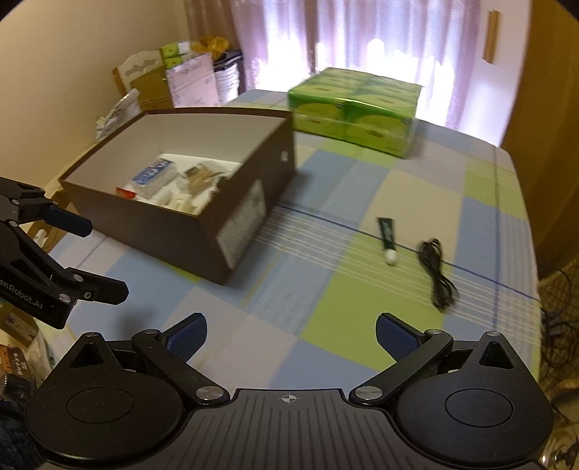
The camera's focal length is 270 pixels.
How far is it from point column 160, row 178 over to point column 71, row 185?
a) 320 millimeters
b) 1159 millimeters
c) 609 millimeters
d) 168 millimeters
d
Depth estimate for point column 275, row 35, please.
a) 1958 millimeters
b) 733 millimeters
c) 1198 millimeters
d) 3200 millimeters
c
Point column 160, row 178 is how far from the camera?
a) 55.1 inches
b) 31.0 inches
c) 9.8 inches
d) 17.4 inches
d
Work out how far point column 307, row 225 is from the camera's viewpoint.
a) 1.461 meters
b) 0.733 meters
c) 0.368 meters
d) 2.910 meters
c
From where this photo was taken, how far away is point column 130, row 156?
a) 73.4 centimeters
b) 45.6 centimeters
b
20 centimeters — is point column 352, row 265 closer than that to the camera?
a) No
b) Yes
a
